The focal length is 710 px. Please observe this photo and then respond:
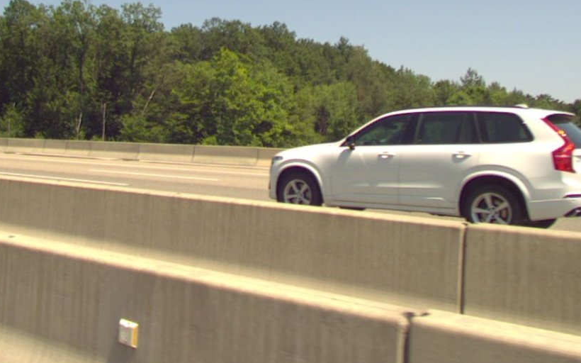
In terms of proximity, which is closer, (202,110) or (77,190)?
(77,190)

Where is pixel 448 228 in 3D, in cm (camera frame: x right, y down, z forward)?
(223, 64, 1078)

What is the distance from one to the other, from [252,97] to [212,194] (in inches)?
2440

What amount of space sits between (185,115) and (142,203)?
66450mm

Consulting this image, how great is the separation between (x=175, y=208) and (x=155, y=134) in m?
65.8

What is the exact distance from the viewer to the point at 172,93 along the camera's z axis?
75.6 meters

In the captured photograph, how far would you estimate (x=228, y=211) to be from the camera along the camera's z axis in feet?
39.2

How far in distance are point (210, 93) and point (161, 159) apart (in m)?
45.2

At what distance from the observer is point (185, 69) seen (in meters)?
77.3

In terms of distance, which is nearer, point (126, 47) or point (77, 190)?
point (77, 190)

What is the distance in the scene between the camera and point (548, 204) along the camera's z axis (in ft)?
30.3

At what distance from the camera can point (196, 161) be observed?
101ft

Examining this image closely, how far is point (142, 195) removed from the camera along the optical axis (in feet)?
49.0

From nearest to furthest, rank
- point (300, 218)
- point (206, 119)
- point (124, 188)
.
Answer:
1. point (300, 218)
2. point (124, 188)
3. point (206, 119)

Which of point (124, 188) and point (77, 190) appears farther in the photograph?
point (124, 188)

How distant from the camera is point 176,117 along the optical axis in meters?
76.0

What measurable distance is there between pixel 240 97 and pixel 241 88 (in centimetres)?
163

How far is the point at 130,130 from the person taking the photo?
3074 inches

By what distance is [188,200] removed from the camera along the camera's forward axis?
13952mm

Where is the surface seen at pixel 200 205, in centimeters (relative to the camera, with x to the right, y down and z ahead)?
(-170, 42, 1300)

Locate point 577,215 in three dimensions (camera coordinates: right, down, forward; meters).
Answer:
(3.36, 0.36, 9.06)

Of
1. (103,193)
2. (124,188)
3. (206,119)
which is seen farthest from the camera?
(206,119)

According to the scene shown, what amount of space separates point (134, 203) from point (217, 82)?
62.0m
